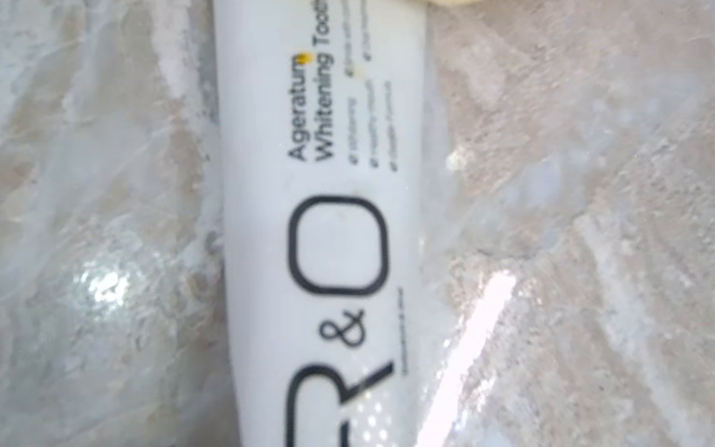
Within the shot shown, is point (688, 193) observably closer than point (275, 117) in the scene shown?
No

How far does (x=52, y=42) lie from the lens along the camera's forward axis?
0.339 ft

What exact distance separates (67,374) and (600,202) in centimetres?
10.9

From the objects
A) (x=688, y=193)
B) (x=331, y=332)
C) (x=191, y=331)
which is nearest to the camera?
(x=331, y=332)

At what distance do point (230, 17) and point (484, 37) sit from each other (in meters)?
0.058

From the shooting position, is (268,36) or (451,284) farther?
(451,284)

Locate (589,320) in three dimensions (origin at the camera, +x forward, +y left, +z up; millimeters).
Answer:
(125, -47, -18)

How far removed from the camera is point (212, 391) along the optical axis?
10.4cm

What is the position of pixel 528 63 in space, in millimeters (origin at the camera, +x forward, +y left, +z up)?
(129, -37, 33)

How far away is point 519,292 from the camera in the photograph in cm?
12.2

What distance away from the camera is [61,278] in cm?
10.0

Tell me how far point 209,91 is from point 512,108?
6.4cm

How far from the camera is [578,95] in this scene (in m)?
0.131

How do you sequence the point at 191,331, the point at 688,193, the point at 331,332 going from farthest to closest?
the point at 688,193 > the point at 191,331 > the point at 331,332

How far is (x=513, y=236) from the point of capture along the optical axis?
12.3 centimetres

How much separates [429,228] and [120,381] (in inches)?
2.45

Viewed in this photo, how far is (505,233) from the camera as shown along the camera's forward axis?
0.123 m

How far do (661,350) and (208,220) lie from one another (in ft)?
0.315

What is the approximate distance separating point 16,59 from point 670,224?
13.7cm

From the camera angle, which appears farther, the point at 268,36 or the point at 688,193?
the point at 688,193

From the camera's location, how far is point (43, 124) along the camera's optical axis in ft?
0.333

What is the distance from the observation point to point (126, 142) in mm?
105

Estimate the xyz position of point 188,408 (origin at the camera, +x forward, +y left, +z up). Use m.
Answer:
(0.103, 0.029, -0.029)
